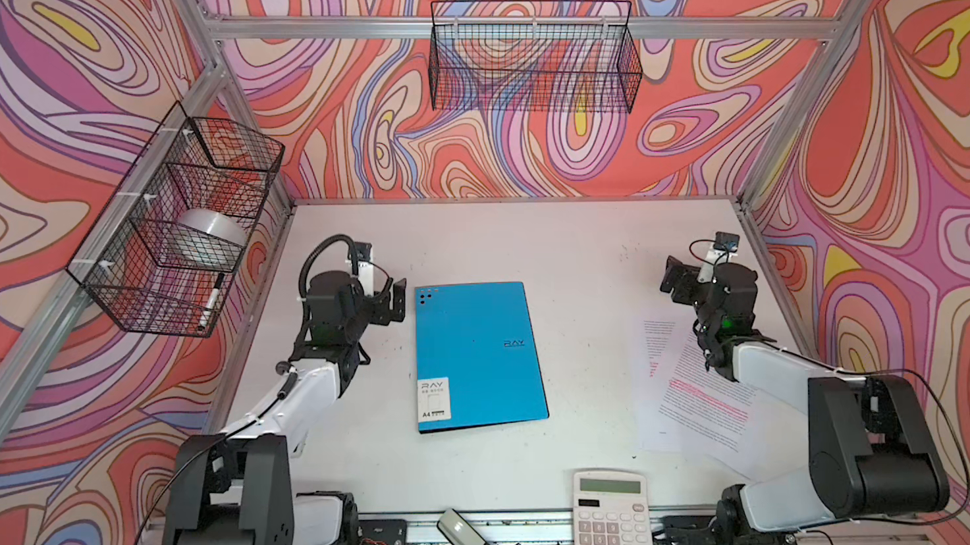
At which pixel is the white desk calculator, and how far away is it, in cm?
(614, 534), 74.1 cm
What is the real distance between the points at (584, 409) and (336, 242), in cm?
54.2
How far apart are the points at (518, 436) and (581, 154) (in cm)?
67.3
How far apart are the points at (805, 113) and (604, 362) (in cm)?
71.1
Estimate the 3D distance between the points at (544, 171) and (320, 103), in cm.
55.1
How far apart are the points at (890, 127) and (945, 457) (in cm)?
52.9
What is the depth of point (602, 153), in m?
1.185
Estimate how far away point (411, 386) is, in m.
0.916
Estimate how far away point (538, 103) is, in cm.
110.0
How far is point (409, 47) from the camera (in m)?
0.979
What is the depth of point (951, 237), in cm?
71.1
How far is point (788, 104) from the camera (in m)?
1.074
